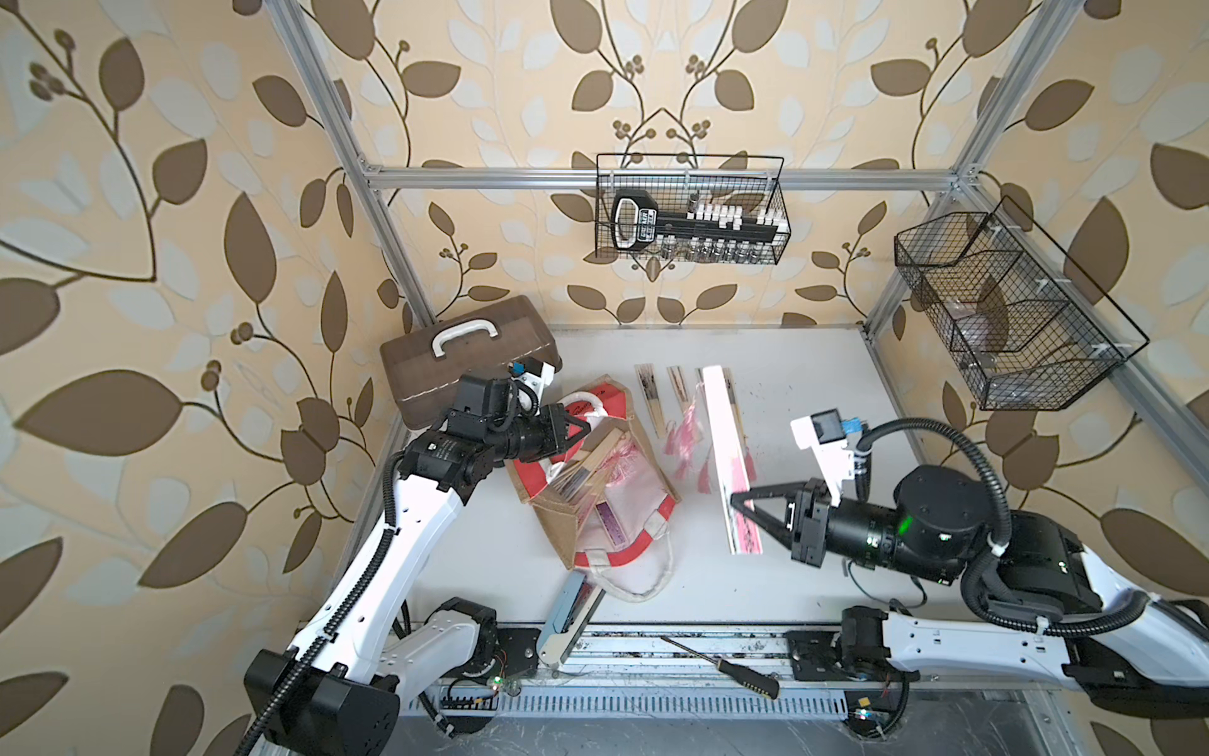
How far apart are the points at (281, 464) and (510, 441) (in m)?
0.435
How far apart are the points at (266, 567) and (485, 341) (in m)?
0.501
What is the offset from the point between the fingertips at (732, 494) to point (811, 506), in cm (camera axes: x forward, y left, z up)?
-8.8, -5.3, 1.2
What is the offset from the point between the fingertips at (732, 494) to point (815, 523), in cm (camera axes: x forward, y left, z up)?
-9.1, -5.6, -0.3
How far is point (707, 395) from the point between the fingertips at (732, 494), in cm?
11.5
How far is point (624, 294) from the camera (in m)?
1.189
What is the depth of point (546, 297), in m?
1.193
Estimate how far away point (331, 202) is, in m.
0.866
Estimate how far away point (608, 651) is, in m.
0.765
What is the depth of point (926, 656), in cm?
59.4
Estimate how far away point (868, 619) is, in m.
0.658
